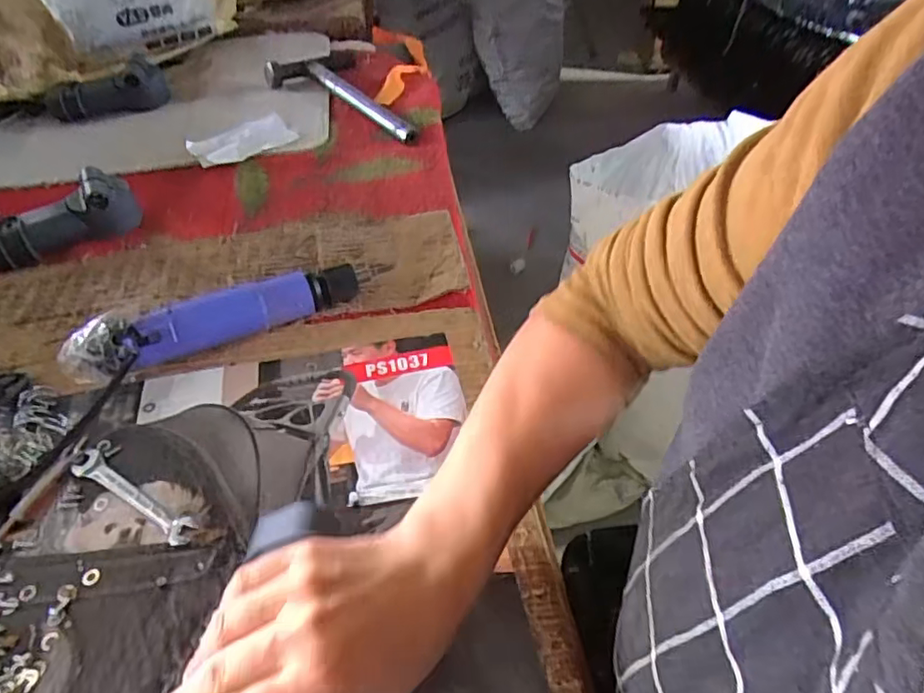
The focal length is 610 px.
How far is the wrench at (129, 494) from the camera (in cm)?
42.5
